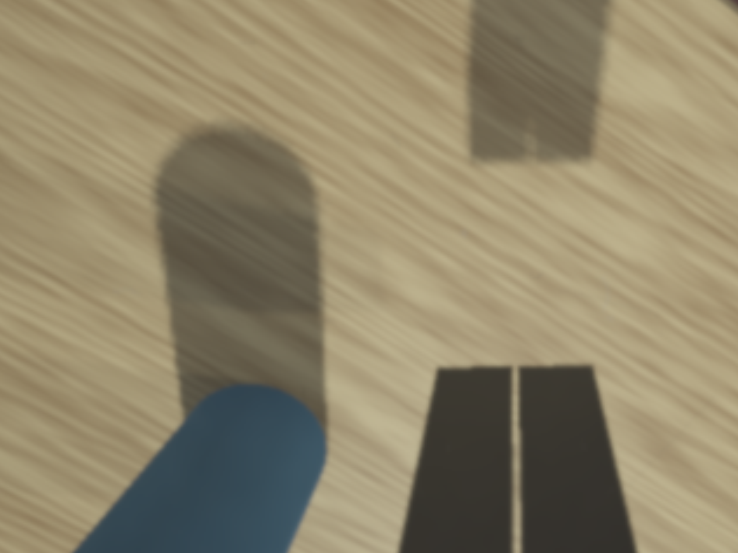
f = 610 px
the spot at pixel column 31, row 183 range from camera	6.6 inches
range to the spot at pixel column 617, row 420	6.2 inches
the spot at pixel column 549, row 55 compared to the spot at pixel column 113, row 479, nearer	the spot at pixel column 549, row 55
foreground pick, the spot at pixel column 647, row 263 vs the spot at pixel column 183, row 228	the spot at pixel column 647, row 263
camera depth of the spot at pixel column 219, row 465	5.8 inches
range the spot at pixel column 647, row 263 to the spot at pixel column 549, row 55	2.2 inches
